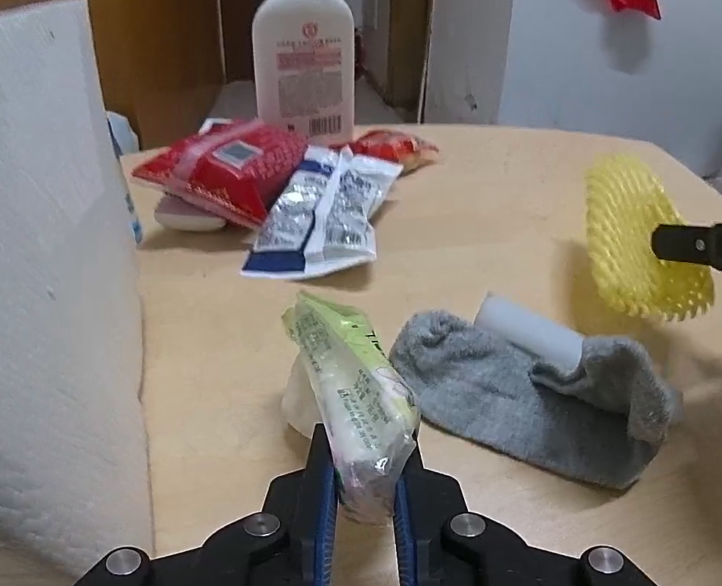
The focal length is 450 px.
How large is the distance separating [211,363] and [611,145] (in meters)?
0.49

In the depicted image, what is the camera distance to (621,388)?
135 millimetres

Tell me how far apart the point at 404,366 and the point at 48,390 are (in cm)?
13.4

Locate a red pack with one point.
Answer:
(218,165)

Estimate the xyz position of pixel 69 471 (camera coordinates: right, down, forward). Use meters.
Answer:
(-0.071, 0.042, 0.087)

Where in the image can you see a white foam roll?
[528,328]

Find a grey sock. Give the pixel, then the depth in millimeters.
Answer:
(513, 398), 175 millimeters

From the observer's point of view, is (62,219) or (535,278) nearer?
(62,219)

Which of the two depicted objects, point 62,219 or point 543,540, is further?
point 543,540

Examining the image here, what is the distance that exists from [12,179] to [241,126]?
0.23 m

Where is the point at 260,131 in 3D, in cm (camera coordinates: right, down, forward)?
(-7.0, -11.4, 30.0)

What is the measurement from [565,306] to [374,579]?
17.4cm

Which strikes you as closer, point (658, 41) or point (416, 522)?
point (416, 522)

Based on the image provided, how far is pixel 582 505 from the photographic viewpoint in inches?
5.66

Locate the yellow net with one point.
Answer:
[630, 228]

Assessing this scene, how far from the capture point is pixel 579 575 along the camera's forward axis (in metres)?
0.06

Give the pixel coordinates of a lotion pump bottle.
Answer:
(303, 67)

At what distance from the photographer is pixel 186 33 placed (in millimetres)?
2075

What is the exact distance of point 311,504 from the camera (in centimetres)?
7.9

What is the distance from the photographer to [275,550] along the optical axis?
68 millimetres

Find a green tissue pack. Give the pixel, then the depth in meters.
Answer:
[350,391], 0.111 meters

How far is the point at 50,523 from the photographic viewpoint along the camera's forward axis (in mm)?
70

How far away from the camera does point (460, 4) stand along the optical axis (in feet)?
5.25
